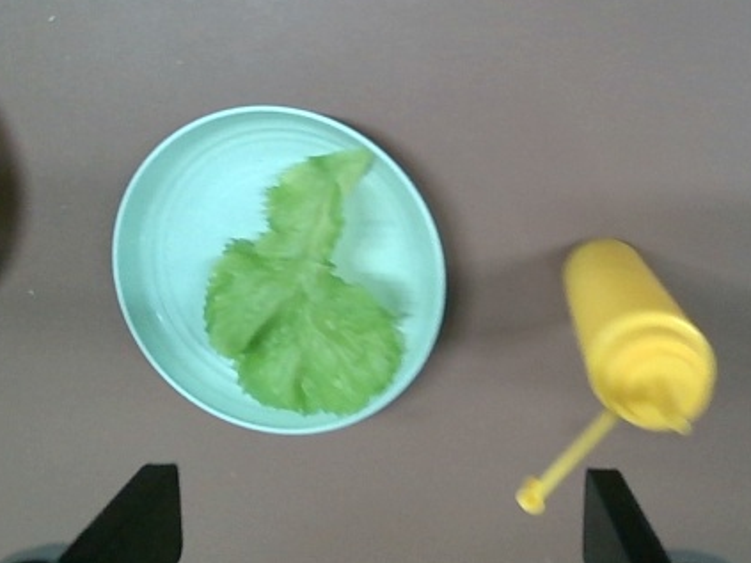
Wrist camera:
Tapping the yellow squeeze bottle at [648, 359] on its right side as the camera sees it: will that move the yellow squeeze bottle at [648, 359] away from the lettuce leaf? no
Coming at the lettuce leaf from the side opposite the yellow squeeze bottle at [648, 359]: is that the left or right in the camera image? left
With fake shallow focus locked on the nearest part of the scene, which of the yellow squeeze bottle at [648, 359] or the lettuce leaf would look softer? the lettuce leaf
If a second camera were placed far out along the first camera's view direction, facing back at it, which object would it see as closer, the lettuce leaf or the yellow squeeze bottle at [648, 359]? the lettuce leaf
